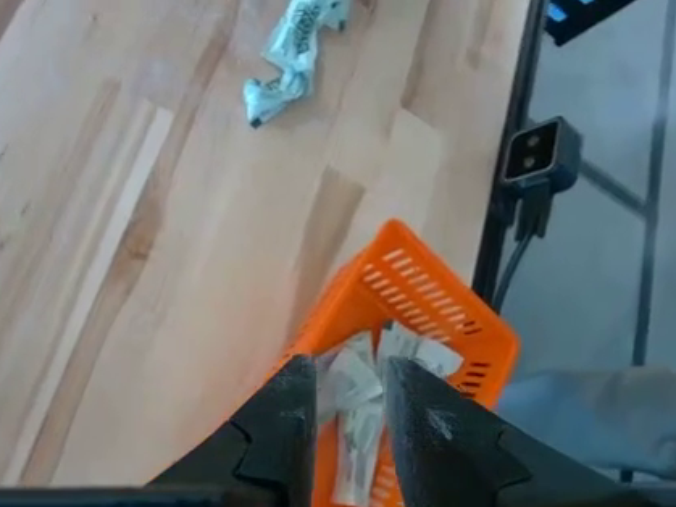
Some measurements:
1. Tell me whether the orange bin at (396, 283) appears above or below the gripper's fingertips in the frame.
above
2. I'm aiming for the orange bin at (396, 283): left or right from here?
right
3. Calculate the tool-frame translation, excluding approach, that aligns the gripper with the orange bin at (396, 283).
right 4.1 centimeters, then down 4.4 centimeters
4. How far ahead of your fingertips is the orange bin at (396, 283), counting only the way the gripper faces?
19.6 centimeters
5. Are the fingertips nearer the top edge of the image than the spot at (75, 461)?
yes
